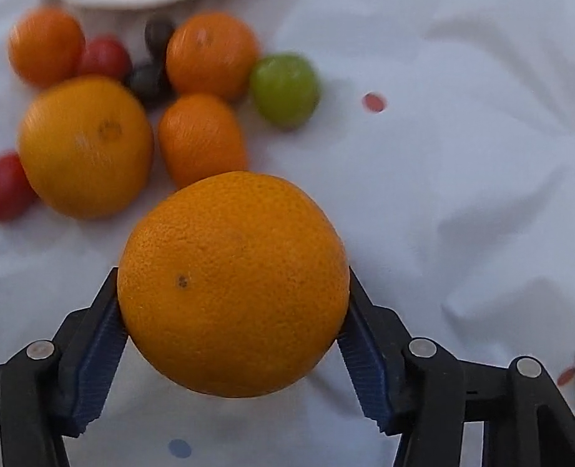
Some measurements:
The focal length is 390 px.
1. Tell me the distance between the camera and the surface at 246,19. Reply in plain English.
Approximately 181 mm.
2. Estimate how far from the lens the surface at 142,118 is. Reply in plain English.
Roughly 161 mm.
3. Along the viewing direction, how far away is the surface at 6,339? Reply in plain English.
It's about 156 mm away.
4. Which is the more distant of the surface at 369,312 and the surface at 487,277? Reply in plain English.
The surface at 487,277.
